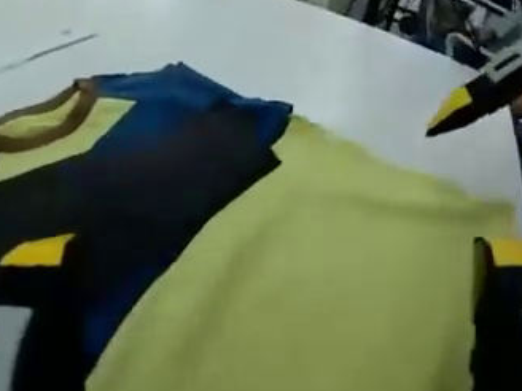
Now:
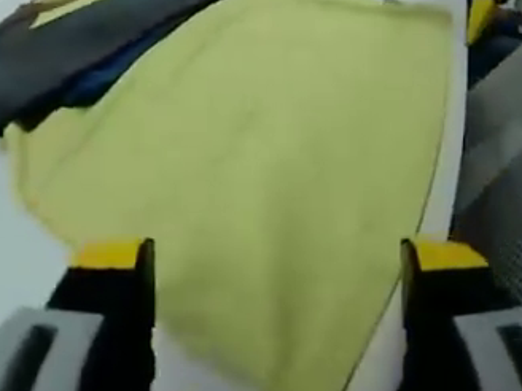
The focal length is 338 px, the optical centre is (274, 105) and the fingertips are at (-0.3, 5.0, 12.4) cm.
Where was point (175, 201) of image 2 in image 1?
out of view
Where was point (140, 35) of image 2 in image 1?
[135, 259]
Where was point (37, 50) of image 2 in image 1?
out of view
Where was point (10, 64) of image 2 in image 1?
out of view
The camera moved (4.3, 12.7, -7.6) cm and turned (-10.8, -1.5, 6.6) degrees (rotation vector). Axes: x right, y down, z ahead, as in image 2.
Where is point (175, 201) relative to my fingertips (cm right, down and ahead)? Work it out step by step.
Match in image 1: out of view, so can't triangulate
Estimated depth ≈ 16.4 cm
Right of the camera ≈ -5.1 cm
Down from the camera ≈ 4.9 cm
Offset = (right, down, depth) - fingertips = (-5.1, 4.9, 16.4) - (-0.3, 5.0, 12.4) = (-4.8, -0.1, 4.0) cm
Between the fingers? no
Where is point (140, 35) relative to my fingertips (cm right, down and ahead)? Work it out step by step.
Match in image 1: (135, 259)
Lens distortion: too large to triangulate
Estimated depth ≈ 26.6 cm
Right of the camera ≈ -11.3 cm
Down from the camera ≈ -5.9 cm
Offset = (right, down, depth) - fingertips = (-11.3, -5.9, 26.6) - (-0.3, 5.0, 12.4) = (-11.0, -10.9, 14.2) cm
Between the fingers? no
